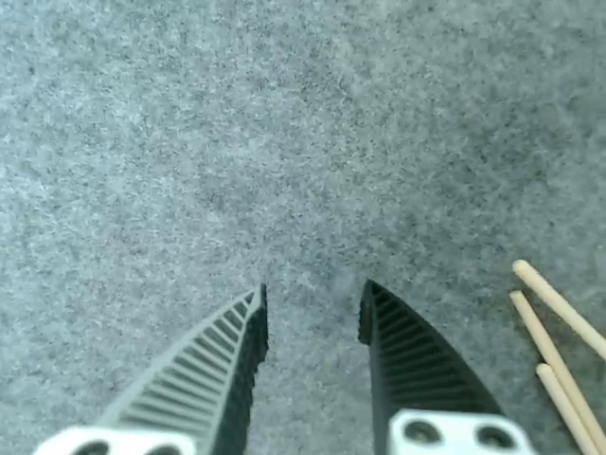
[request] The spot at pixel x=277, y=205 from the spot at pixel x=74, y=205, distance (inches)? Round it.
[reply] 3
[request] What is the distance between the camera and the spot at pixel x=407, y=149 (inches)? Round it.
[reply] 6
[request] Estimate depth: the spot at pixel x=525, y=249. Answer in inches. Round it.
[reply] 7
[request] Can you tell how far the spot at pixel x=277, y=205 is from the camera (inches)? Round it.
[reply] 6
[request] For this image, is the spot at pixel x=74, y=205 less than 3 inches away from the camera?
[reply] No
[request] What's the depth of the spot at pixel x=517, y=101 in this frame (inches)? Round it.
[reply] 6
